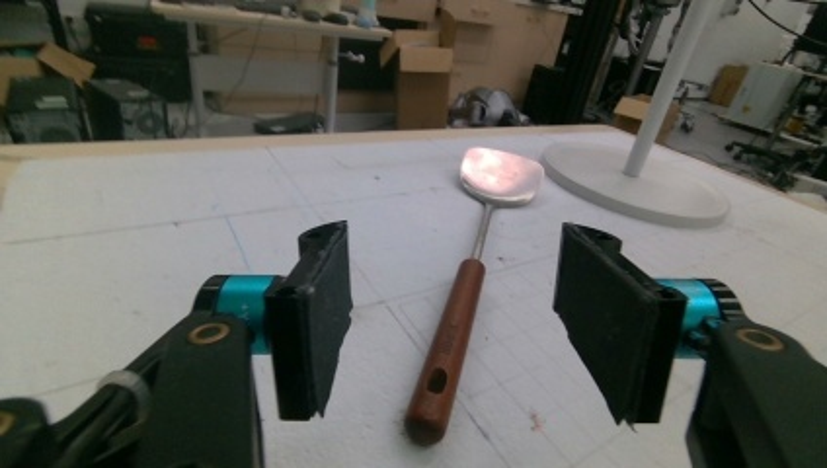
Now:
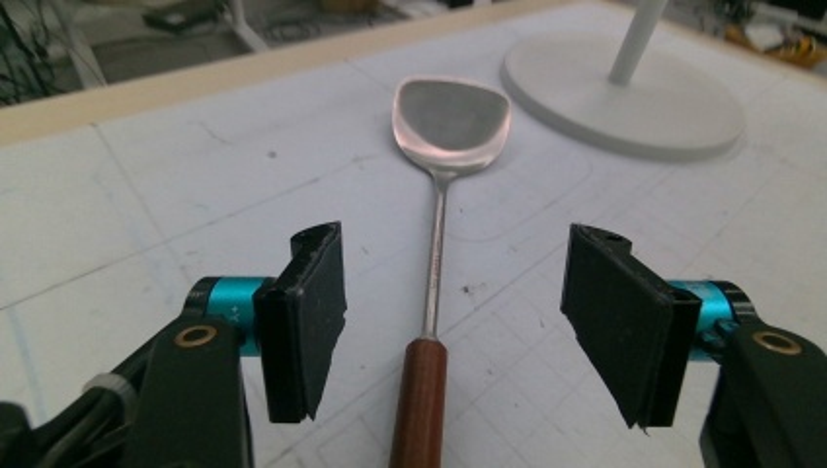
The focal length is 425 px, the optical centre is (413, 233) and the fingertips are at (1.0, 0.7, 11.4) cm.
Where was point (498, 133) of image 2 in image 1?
[533, 183]
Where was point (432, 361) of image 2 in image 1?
[470, 285]
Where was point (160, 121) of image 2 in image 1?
[306, 153]
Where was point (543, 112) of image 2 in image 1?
[568, 183]
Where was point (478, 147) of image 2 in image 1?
[518, 189]
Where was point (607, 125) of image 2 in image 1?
[616, 195]
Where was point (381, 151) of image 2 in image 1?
[449, 186]
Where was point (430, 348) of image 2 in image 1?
[473, 268]
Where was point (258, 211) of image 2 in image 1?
[367, 202]
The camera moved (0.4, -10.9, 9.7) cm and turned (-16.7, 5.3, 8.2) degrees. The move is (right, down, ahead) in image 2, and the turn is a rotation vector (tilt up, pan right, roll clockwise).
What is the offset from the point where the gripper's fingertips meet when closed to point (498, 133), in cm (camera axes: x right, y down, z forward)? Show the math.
Same point in image 1: (533, 183)
Lens distortion: small
With the camera's turn undone = (533, 183) rotated by (16.7, -5.3, -8.2) degrees = (482, 36)
Disparity in y = 36 - 133 = -97 px
Pixels from centre = 36 - 233 = -197 px
Depth = (focal length * move down - pixels from centre * move ahead) / disparity = (425 * (-10.9) - (-197) * 9.7) / (-97) = (-4632.5 - (-1910.9)) / (-97) = -2721.6 / (-97) = 28.1 cm
Right of the camera = (x - centre x) * depth / focal length = (498 - 413) * 28.1 / 425 = 5.6 cm
Down from the camera = (y - centre y) * depth / focal length = (133 - 233) * 28.1 / 425 = -6.6 cm
From the fingertips = (right, down, depth) - fingertips = (5.6, -6.6, 28.1) - (1.0, 0.7, 11.4) = (4.6, -7.3, 16.7) cm
Between the fingers? no
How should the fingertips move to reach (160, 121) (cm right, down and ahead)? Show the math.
Same point in image 1: (306, 153)
Lens distortion: small
With the camera's turn undone = (306, 153) rotated by (16.7, -5.3, -8.2) degrees = (228, 31)
Disparity in y = 31 - 121 = -90 px
Pixels from centre = 31 - 233 = -202 px
Depth = (focal length * move down - pixels from centre * move ahead) / disparity = (425 * (-10.9) - (-202) * 9.7) / (-90) = (-4632.5 - (-1959.4)) / (-90) = -2673.1 / (-90) = 29.7 cm
Right of the camera ≈ -17.9 cm
Down from the camera ≈ -7.9 cm
From the fingertips = (right, down, depth) - fingertips = (-17.9, -7.9, 29.7) - (1.0, 0.7, 11.4) = (-18.9, -8.6, 18.3) cm
Between the fingers? no
